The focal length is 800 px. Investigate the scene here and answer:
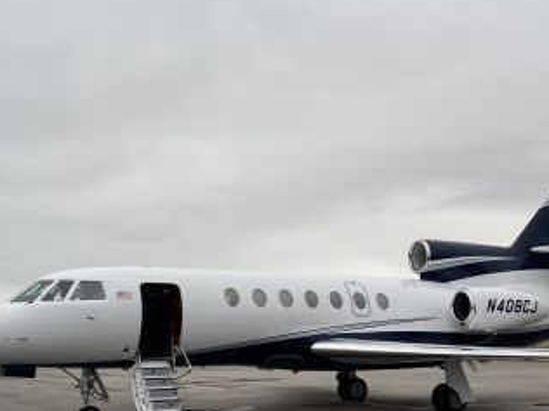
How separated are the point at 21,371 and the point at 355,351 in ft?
23.0

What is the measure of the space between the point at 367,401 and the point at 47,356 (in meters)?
8.83

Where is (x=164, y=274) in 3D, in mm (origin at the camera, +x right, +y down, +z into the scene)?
(-2288, 1479, 17081)

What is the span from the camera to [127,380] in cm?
3084

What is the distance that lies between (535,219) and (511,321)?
326cm

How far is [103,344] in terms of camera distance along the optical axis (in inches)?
626

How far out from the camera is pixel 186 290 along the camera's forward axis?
1699 centimetres

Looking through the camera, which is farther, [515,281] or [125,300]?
[515,281]

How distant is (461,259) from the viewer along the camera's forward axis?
22.1m

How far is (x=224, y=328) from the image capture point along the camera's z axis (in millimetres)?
17271

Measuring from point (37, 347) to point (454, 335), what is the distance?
10.8 meters

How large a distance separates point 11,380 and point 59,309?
18046 mm

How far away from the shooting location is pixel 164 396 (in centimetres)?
1564

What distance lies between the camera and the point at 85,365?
1600 cm

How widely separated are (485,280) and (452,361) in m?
4.64

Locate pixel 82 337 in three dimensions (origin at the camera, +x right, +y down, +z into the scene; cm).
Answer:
(-365, 255, 1567)

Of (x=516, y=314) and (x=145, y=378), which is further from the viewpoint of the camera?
(x=516, y=314)

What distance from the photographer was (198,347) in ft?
55.9

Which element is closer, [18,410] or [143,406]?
[143,406]

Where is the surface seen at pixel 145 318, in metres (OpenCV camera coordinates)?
(-2.67, 2.37, 16.91)

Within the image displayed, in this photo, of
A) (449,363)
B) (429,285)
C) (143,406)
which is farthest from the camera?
(429,285)

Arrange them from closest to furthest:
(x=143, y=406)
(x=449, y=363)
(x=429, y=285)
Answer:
1. (x=143, y=406)
2. (x=449, y=363)
3. (x=429, y=285)

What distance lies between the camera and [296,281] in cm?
1895
